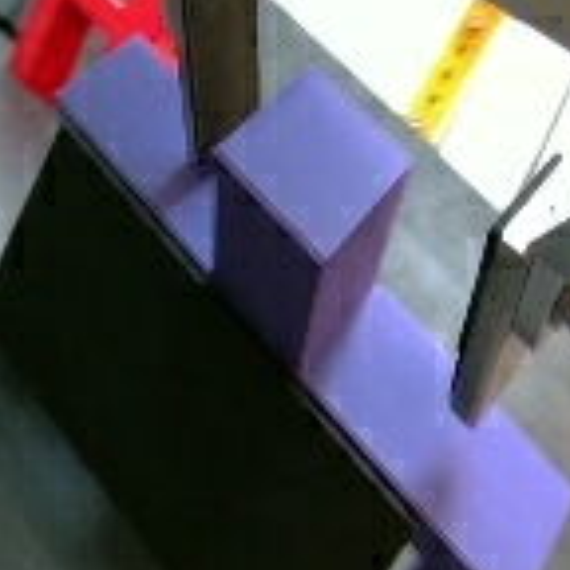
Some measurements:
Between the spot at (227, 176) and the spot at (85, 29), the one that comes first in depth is the spot at (227, 176).
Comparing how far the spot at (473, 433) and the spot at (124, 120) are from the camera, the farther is the spot at (124, 120).
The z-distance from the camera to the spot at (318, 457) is 0.140 metres.
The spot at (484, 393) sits 0.123 metres from the camera.
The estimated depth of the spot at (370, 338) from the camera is 0.157 metres.
